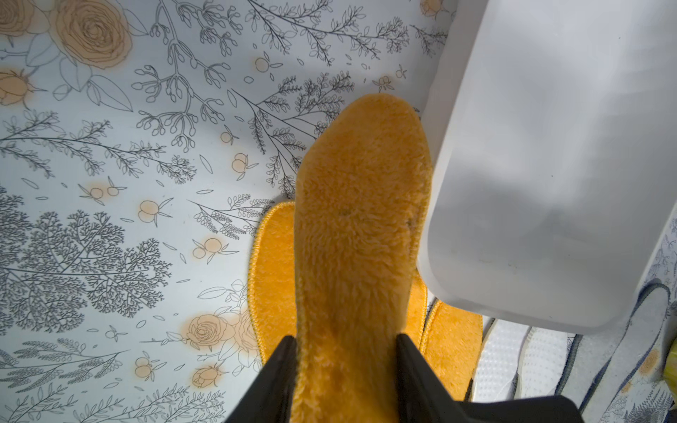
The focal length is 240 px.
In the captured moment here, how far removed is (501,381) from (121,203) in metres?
0.418

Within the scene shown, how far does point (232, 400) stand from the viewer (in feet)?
0.681

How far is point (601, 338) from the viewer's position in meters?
0.326

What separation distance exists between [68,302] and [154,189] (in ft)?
0.306

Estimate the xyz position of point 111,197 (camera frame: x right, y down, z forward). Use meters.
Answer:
(-0.156, -0.008, 0.160)

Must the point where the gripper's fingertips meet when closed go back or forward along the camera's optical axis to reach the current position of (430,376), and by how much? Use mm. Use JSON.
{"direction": "back", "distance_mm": 27}

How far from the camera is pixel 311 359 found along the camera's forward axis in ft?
0.280

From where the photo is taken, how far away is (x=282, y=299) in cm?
19.6

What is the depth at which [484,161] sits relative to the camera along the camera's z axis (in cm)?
22.8

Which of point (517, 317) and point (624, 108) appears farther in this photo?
point (624, 108)

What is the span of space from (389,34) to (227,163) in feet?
0.519

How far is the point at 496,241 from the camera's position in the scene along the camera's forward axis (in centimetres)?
25.0

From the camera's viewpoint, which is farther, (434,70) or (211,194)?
(434,70)

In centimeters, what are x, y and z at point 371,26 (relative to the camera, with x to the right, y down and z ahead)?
(2.3, -13.4, 18.5)

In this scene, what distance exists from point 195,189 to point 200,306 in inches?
3.41

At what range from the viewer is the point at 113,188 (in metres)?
0.160

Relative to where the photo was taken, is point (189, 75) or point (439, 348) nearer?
point (189, 75)

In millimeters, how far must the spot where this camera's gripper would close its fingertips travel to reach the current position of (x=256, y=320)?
125

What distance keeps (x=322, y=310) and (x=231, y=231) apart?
0.125 metres

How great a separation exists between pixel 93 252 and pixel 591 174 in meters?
0.457

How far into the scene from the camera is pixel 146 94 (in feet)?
0.511

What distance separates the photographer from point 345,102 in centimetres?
19.0

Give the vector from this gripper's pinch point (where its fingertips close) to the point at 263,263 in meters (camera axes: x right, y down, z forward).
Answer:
(-0.062, -0.011, 0.093)

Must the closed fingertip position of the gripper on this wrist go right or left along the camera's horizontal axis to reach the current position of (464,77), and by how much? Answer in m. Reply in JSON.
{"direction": "right", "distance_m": 0.071}

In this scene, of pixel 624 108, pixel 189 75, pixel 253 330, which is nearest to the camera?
pixel 189 75

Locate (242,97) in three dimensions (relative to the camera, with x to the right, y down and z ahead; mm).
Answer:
(-72, -76, 170)

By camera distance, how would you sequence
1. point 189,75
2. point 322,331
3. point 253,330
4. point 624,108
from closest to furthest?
point 322,331 < point 189,75 < point 253,330 < point 624,108
